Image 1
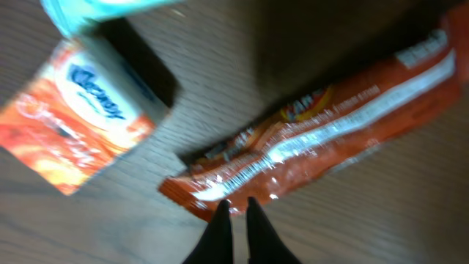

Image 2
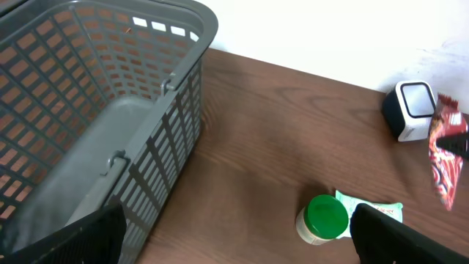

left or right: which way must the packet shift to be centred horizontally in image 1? Left
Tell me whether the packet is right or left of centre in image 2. Right
